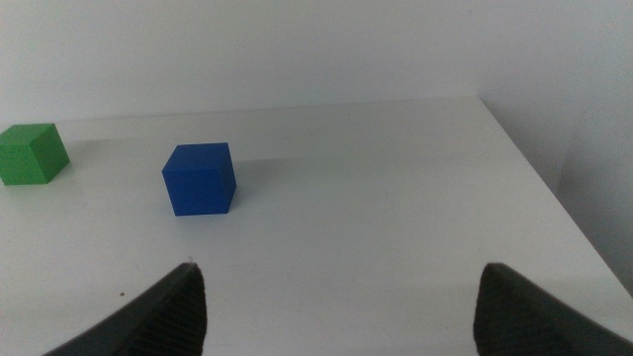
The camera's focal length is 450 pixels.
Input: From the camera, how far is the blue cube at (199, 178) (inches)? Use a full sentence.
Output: The distance between the lens and the blue cube at (199, 178) is 16 inches.
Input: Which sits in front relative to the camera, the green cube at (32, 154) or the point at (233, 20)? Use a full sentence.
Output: Between the green cube at (32, 154) and the point at (233, 20), the one closer to the camera is the green cube at (32, 154).
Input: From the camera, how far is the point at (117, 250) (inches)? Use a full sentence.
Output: The camera sees the point at (117, 250) at a depth of 15 inches.
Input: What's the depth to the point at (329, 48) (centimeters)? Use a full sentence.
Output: The point at (329, 48) appears at a camera distance of 59 centimeters.
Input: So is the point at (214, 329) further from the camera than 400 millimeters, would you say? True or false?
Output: false
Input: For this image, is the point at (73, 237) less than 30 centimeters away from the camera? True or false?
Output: false
